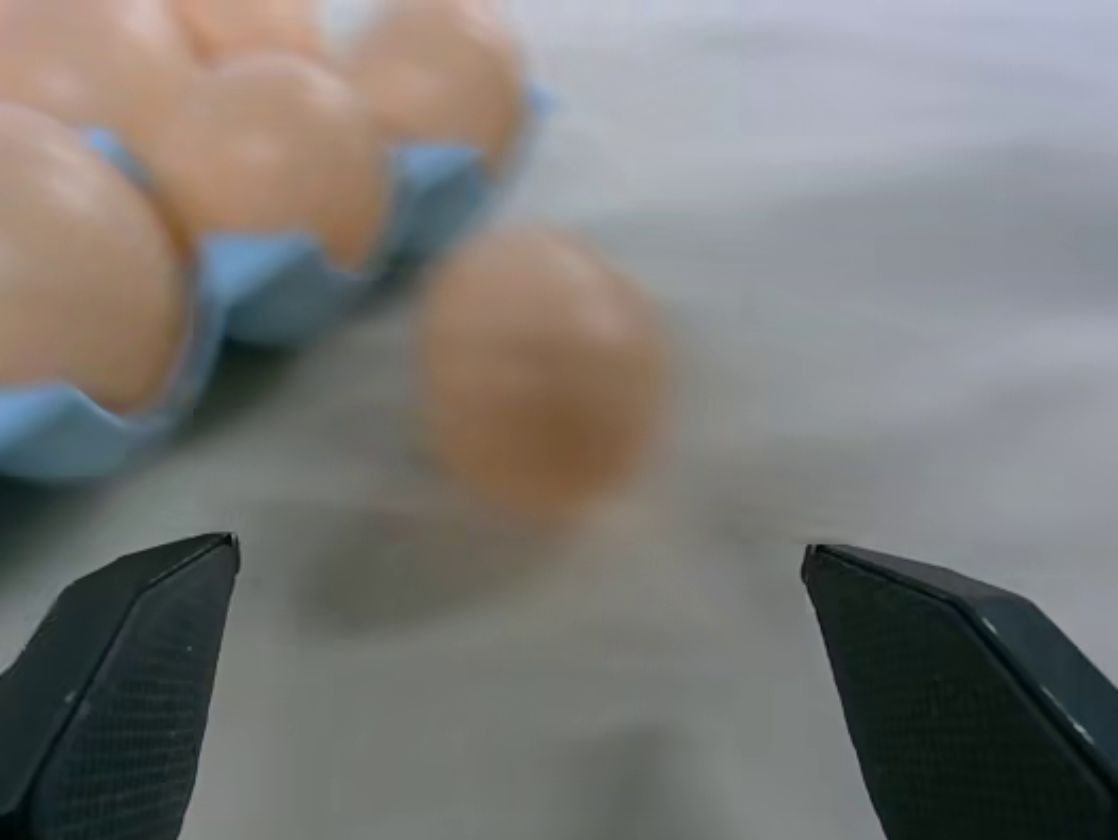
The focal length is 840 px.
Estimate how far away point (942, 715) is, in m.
0.073
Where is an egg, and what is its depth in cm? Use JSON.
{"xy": [20, 264], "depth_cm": 11.3}
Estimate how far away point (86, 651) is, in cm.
6.6
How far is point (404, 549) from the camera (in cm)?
14.2
